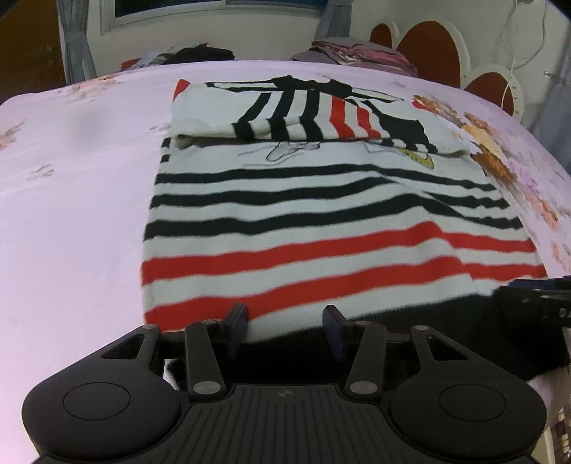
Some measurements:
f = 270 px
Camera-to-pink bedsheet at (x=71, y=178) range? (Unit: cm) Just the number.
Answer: 21.5
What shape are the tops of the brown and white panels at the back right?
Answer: Rounded, like arches
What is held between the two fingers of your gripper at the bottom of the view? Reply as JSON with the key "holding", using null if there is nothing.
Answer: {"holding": null}
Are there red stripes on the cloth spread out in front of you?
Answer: Yes, the cloth has red stripes.
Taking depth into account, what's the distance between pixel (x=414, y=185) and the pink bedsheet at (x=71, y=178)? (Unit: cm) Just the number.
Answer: 38.1
